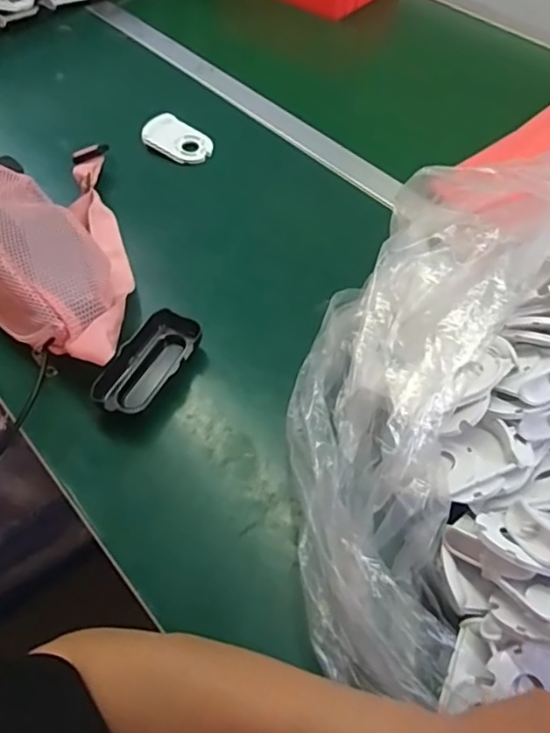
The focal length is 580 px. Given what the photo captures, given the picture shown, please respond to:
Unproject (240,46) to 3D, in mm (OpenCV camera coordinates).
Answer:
(-71, -659, 1186)

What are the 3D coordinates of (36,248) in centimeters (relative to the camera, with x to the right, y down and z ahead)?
(-21.1, -10.4, 50.9)

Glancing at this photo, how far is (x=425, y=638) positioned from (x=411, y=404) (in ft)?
0.507

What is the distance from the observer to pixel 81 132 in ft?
2.369

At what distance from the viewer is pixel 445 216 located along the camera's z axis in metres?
0.497

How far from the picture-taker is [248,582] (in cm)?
40.6

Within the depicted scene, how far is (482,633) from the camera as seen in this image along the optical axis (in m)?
0.357

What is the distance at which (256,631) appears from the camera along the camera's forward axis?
387 millimetres

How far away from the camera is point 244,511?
43.6 cm

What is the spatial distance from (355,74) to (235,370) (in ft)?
3.277

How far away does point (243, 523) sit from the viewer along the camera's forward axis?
16.96 inches

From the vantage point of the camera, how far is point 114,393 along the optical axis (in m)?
0.487

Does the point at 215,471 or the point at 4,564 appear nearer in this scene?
the point at 215,471

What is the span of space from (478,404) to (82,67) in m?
0.744

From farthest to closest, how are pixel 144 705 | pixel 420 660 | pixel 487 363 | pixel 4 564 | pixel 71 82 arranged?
1. pixel 4 564
2. pixel 71 82
3. pixel 487 363
4. pixel 420 660
5. pixel 144 705

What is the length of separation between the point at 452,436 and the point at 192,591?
0.219m

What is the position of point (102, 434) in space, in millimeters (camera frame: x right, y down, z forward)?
(-141, 56, 473)

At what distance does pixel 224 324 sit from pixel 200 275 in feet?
0.239

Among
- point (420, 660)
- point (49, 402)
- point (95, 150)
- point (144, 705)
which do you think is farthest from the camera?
point (95, 150)

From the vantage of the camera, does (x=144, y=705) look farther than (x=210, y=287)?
No

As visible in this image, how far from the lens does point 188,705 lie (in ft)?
1.016

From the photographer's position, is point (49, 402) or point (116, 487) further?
point (49, 402)

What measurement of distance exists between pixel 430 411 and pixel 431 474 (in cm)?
4.2
